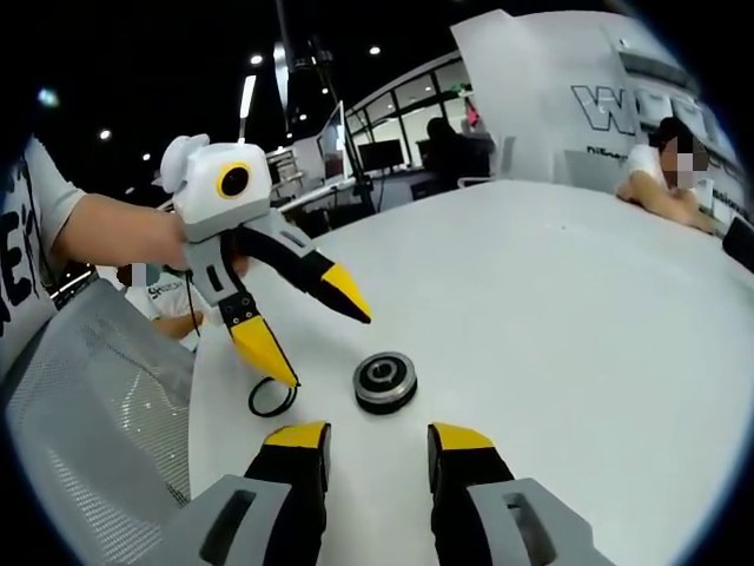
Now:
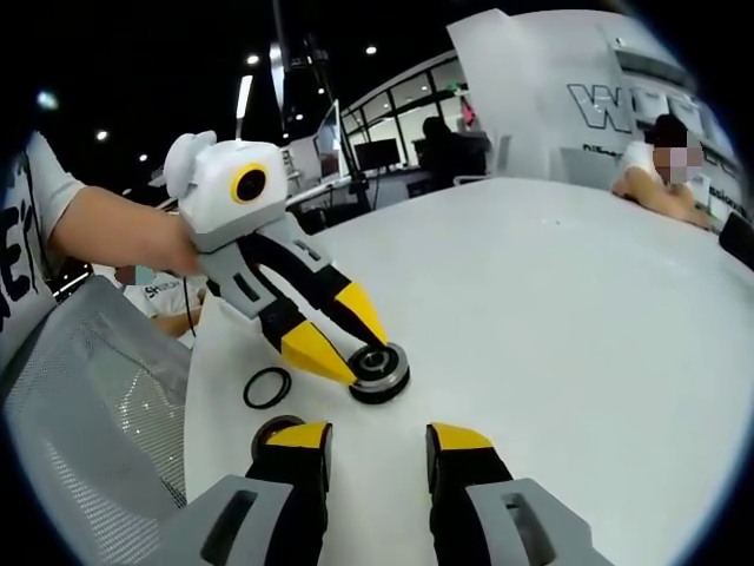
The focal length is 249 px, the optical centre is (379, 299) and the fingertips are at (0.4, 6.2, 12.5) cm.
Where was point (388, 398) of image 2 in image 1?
[395, 409]
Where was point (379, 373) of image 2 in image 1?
[387, 384]
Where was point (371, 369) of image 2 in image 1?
[379, 380]
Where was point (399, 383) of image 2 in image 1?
[407, 394]
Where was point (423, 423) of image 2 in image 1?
[425, 425]
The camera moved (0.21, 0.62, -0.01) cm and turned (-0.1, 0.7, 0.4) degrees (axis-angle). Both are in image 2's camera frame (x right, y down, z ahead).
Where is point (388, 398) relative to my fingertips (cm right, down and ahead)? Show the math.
Match in image 1: (395, 409)
Lens distortion: small
With the camera's turn undone = (395, 409) rotated by (0.1, -0.7, -0.4) degrees = (393, 408)
Parallax in y = 408 - 398 = 10 px
Pixels from centre = 408 - 299 = 109 px
Depth = (focal length * move down - pixels from centre * move ahead) / parallax = (249 * 0.62 - 109 * (-0.01)) / 10 = (154.38 - (-1.09)) / 10 = 155.47 / 10 = 15.5 cm
Right of the camera ~ 0.6 cm
Down from the camera ~ 6.5 cm
From the fingertips = (right, down, depth) - fingertips = (0.6, 6.5, 15.5) - (0.4, 6.2, 12.5) = (0.2, 0.3, 3.0) cm
Between the fingers? no
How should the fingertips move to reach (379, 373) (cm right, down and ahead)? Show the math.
Match in image 1: (387, 384)
Lens distortion: small
With the camera's turn undone = (387, 384) rotated by (0.1, -0.7, -0.4) degrees = (385, 383)
Parallax in y = 383 - 373 = 10 px
Pixels from centre = 383 - 299 = 84 px
Depth = (focal length * move down - pixels from centre * move ahead) / parallax = (249 * 0.62 - 84 * (-0.01)) / 10 = (154.38 - (-0.84)) / 10 = 155.22 / 10 = 15.5 cm
Right of the camera = (x - centre x) * depth / focal length = (379 - 379) * 15.5 / 249 = 0.0 cm
Down from the camera = (y - centre y) * depth / focal length = (373 - 299) * 15.5 / 249 = 4.6 cm
From the fingertips = (right, down, depth) - fingertips = (0.0, 4.6, 15.5) - (0.4, 6.2, 12.5) = (-0.4, -1.6, 3.0) cm
Between the fingers? no
